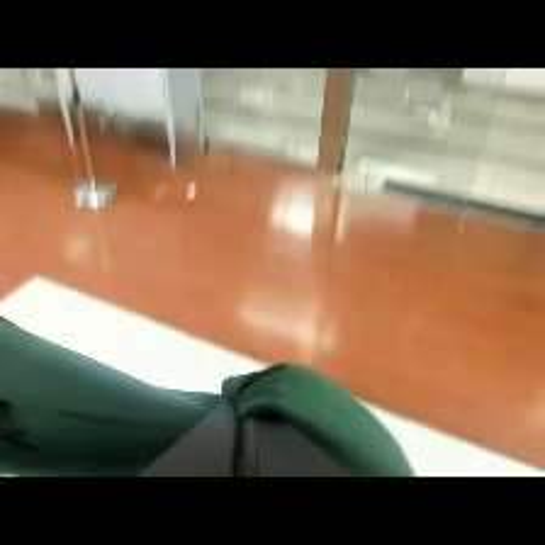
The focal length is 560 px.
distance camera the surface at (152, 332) 41.1 in
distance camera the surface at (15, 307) 43.3 in
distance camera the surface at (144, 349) 39.7 in
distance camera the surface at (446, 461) 32.7 in
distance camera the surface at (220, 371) 38.2 in
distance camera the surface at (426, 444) 33.6 in
